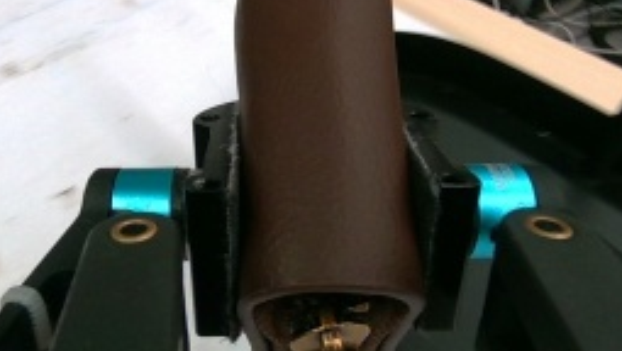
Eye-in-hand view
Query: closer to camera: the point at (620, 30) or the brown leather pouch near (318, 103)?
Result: The brown leather pouch near (318, 103).
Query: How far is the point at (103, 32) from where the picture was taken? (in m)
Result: 0.353 m.
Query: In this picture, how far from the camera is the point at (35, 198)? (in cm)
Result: 26.0 cm.
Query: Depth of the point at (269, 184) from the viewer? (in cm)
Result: 9.5 cm.
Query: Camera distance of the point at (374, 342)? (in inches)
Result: 3.8 in.
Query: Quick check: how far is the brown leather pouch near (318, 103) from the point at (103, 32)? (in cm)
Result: 30.5 cm.
